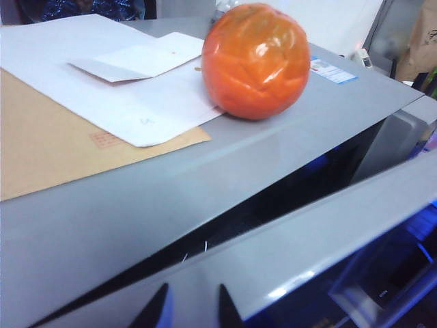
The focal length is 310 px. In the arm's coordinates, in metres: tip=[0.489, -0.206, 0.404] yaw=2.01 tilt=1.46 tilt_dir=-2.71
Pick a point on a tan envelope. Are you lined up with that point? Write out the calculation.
Tan envelope: pixel (55, 143)
Where the gripper would land if lowered vertically: (190, 325)
Gap right in the image ~ -0.084 m
Gap up in the image ~ 0.089 m
Image right, in the arm's axes = (cos(yaw), sin(yaw)) = (cos(2.01), sin(2.01)) = (-0.425, 0.905)
Image up, in the arm's axes = (-sin(yaw), cos(yaw)) = (-0.905, -0.425)
Move = gap right * image right + gap up * image up = -0.084 * (-0.425, 0.905) + 0.089 * (-0.905, -0.425) = (-0.045, -0.114) m
Goal = tip + move = (0.489, -0.206) + (-0.045, -0.114) = (0.444, -0.320) m
Distance to move = sqrt((-0.045)**2 + (-0.114)**2) = 0.123 m
Lined up (within 0.02 m)? 0.123 >= 0.02, so no
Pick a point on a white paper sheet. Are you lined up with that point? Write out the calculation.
White paper sheet: pixel (130, 89)
Where the gripper would land if lowered vertically: (190, 325)
Gap right in the image ~ -0.062 m
Gap up in the image ~ 0.165 m
Image right, in the arm's axes = (cos(yaw), sin(yaw)) = (cos(2.01), sin(2.01)) = (-0.425, 0.905)
Image up, in the arm's axes = (-sin(yaw), cos(yaw)) = (-0.905, -0.425)
Move = gap right * image right + gap up * image up = -0.062 * (-0.425, 0.905) + 0.165 * (-0.905, -0.425) = (-0.123, -0.126) m
Goal = tip + move = (0.489, -0.206) + (-0.123, -0.126) = (0.366, -0.332) m
Distance to move = sqrt((-0.123)**2 + (-0.126)**2) = 0.176 m
Lined up (within 0.02 m)? 0.176 >= 0.02, so no
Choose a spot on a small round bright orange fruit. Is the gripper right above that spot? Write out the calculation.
Small round bright orange fruit: pixel (254, 61)
Where the gripper would land if lowered vertically: (190, 325)
Gap right in the image ~ 0.022 m
Gap up in the image ~ 0.132 m
Image right, in the arm's axes = (cos(yaw), sin(yaw)) = (cos(2.01), sin(2.01)) = (-0.425, 0.905)
Image up, in the arm's axes = (-sin(yaw), cos(yaw)) = (-0.905, -0.425)
Move = gap right * image right + gap up * image up = 0.022 * (-0.425, 0.905) + 0.132 * (-0.905, -0.425) = (-0.129, -0.036) m
Goal = tip + move = (0.489, -0.206) + (-0.129, -0.036) = (0.360, -0.242) m
Distance to move = sqrt((-0.129)**2 + (-0.036)**2) = 0.134 m
Lined up (within 0.02 m)? 0.134 >= 0.02, so no
